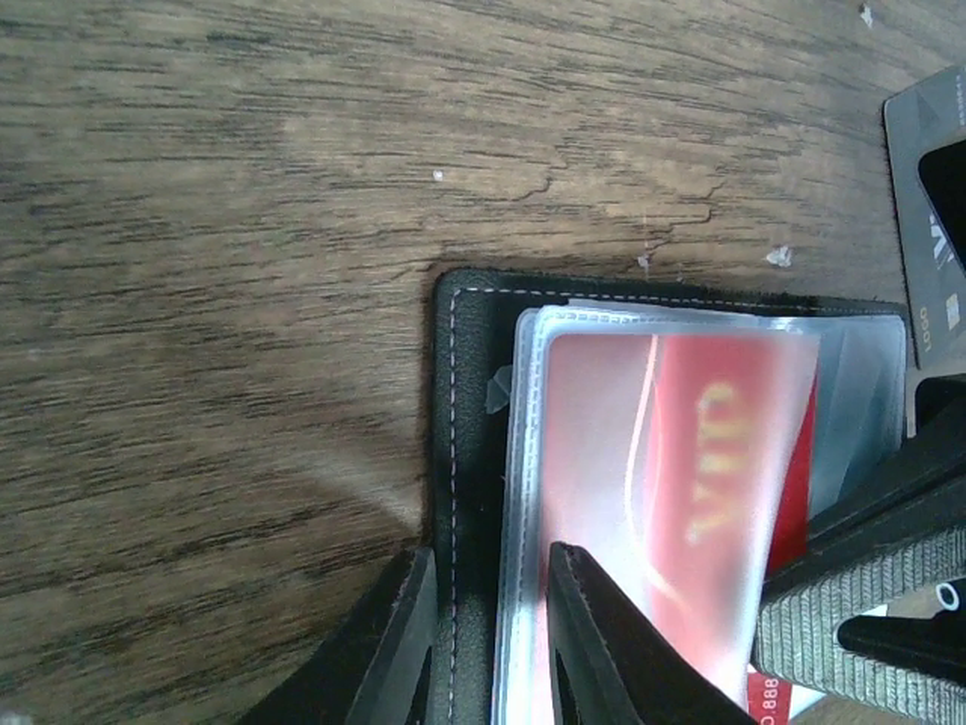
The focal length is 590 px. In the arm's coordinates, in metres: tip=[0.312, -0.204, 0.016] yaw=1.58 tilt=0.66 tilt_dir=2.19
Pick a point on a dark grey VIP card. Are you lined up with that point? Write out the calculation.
Dark grey VIP card: at (927, 114)
Spot straight below the gripper: (479, 574)
Offset right in the picture ~ 0.163 m
Offset up in the picture ~ 0.104 m
Picture right, in the arm's axes = (cos(yaw), sin(yaw)) = (cos(1.58), sin(1.58)) = (-0.009, 1.000)
Picture up, in the arm's axes = (-sin(yaw), cos(yaw)) = (-1.000, -0.009)
Move = offset right * picture right + offset up * picture up = 0.163 * (-0.009, 1.000) + 0.104 * (-1.000, -0.009) = (-0.105, 0.162) m
New position = tip + move = (0.312, -0.204) + (-0.105, 0.162) = (0.207, -0.042) m
Length of the move = sqrt((-0.105)**2 + 0.162**2) = 0.193 m
Lined up (within 0.02 m)? 0.193 >= 0.02, so no
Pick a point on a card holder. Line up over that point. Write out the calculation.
Card holder: at (477, 302)
Spot straight below the gripper: (479, 574)
Offset right in the picture ~ 0.000 m
Offset up in the picture ~ 0.045 m
Picture right, in the arm's axes = (cos(yaw), sin(yaw)) = (cos(1.58), sin(1.58)) = (-0.009, 1.000)
Picture up, in the arm's axes = (-sin(yaw), cos(yaw)) = (-1.000, -0.009)
Move = offset right * picture right + offset up * picture up = 0.000 * (-0.009, 1.000) + 0.045 * (-1.000, -0.009) = (-0.045, 0.000) m
New position = tip + move = (0.312, -0.204) + (-0.045, 0.000) = (0.267, -0.204) m
Length of the move = sqrt((-0.045)**2 + 0.000**2) = 0.045 m
Lined up to begin with (within 0.02 m)? 0.045 >= 0.02, so no
